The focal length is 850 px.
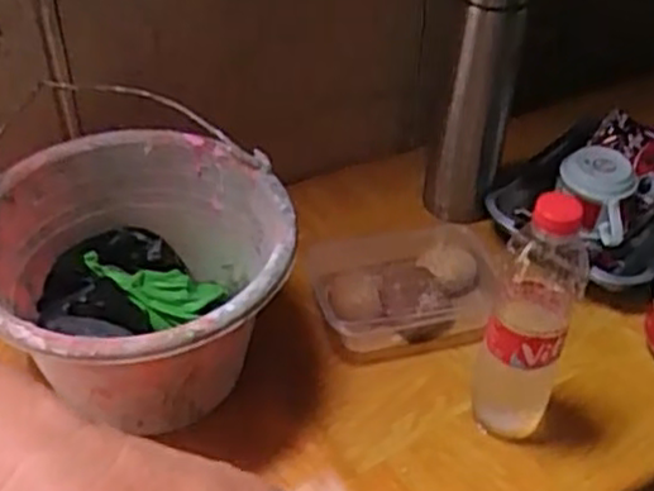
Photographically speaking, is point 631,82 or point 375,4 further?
point 631,82

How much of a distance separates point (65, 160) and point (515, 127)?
62.3 cm

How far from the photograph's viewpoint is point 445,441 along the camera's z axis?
2.312 ft

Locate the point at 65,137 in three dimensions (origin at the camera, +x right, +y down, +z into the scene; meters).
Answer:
(-0.236, -0.098, 0.776)

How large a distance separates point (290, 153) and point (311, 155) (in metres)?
0.028

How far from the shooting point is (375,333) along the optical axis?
780mm

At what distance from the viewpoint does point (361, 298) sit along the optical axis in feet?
2.567

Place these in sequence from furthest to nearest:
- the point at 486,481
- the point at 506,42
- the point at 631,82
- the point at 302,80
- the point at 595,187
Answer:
the point at 631,82, the point at 302,80, the point at 595,187, the point at 506,42, the point at 486,481

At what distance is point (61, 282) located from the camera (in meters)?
0.690

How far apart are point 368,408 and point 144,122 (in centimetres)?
31.9

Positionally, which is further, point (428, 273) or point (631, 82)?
point (631, 82)

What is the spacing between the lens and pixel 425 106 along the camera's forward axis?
3.360 feet

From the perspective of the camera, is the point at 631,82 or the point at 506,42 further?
the point at 631,82

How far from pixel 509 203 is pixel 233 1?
1.197 feet

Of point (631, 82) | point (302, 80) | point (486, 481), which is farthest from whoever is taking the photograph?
point (631, 82)

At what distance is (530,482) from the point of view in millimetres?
678

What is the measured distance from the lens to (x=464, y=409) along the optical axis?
72.6 centimetres

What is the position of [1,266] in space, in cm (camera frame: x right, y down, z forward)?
(-26.1, 1.7, 69.1)

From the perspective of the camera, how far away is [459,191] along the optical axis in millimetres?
897

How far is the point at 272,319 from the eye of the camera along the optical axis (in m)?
0.828

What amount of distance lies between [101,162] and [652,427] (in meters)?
0.530

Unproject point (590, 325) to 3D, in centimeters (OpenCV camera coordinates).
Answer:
(25.4, 7.8, 81.4)

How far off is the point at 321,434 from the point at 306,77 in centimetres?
45.9
